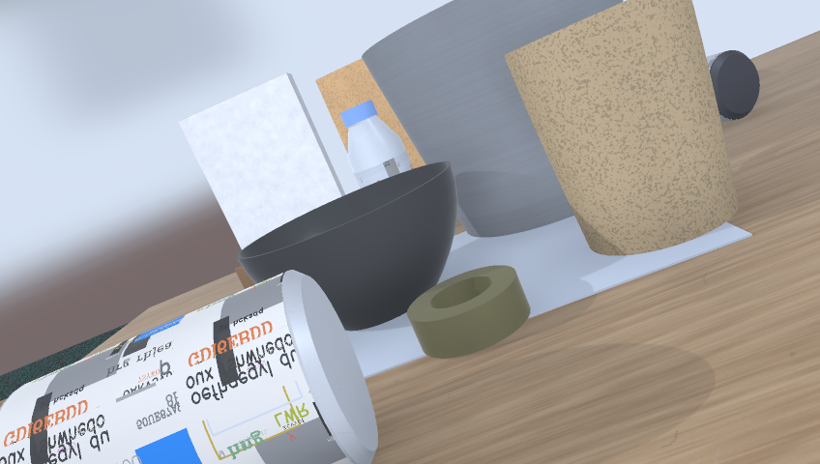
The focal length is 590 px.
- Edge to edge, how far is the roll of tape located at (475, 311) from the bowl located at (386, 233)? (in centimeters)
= 2.0
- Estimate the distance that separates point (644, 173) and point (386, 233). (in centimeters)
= 12.7
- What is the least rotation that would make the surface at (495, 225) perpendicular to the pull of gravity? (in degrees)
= 81
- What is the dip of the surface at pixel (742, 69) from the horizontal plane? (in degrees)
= 90
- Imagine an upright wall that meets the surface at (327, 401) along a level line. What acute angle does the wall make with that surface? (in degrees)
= 1
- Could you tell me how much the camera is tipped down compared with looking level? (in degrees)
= 11
